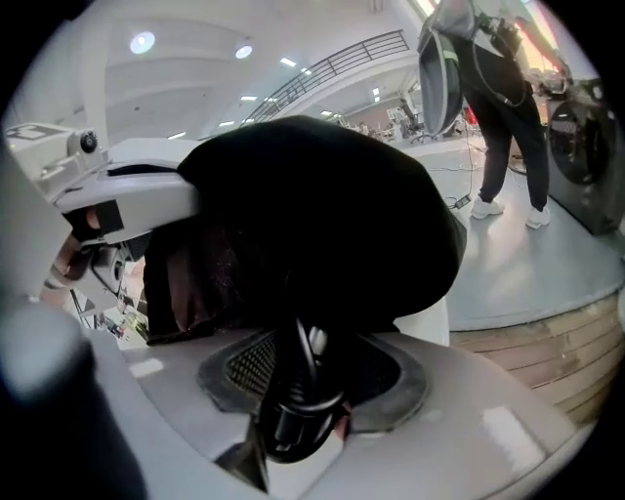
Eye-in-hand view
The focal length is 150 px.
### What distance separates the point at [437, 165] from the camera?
1.36 m

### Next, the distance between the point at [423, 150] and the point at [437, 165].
1.17 m

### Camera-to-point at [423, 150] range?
2.06 m

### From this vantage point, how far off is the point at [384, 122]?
4.74 m

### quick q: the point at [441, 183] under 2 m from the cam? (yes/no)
yes

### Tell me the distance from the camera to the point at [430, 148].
2.00 m

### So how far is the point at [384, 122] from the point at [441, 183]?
6.29 m

